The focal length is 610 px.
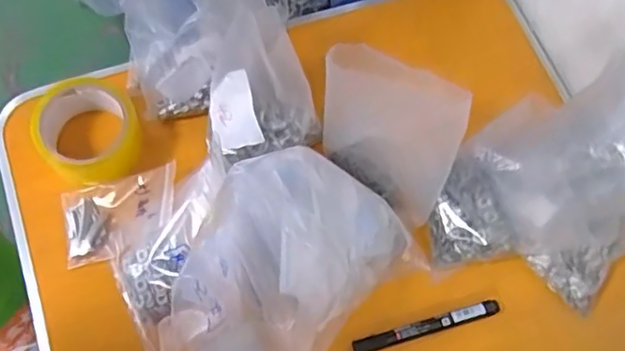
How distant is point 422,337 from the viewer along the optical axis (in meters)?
0.575

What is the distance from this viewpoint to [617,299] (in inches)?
23.43

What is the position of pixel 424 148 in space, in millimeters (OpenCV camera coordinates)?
(97, -23, 540)

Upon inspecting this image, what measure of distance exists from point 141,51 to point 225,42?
9.4 cm

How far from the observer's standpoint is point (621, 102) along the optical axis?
0.518 meters

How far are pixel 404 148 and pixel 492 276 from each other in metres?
0.161

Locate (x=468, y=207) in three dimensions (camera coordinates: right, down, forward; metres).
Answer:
(0.153, 0.032, 0.610)

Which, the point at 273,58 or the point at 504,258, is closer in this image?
the point at 273,58

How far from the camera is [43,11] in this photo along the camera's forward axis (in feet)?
4.588

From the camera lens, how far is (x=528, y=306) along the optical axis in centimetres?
59.7

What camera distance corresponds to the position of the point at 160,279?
54.5 cm

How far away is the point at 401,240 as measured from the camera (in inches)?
22.92

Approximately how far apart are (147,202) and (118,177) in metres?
0.051

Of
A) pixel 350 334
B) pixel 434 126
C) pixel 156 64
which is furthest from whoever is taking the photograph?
pixel 156 64

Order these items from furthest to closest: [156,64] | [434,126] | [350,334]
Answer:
[156,64] > [350,334] > [434,126]

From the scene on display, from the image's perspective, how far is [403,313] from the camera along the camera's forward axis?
0.589 m

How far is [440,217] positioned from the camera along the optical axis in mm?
592

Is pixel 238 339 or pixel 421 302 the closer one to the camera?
pixel 238 339

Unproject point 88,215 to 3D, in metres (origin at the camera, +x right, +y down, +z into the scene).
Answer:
(-0.217, 0.039, 0.580)

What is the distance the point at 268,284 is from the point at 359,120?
6.68 inches

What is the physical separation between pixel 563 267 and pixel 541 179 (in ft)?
0.289

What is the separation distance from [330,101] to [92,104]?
9.65 inches
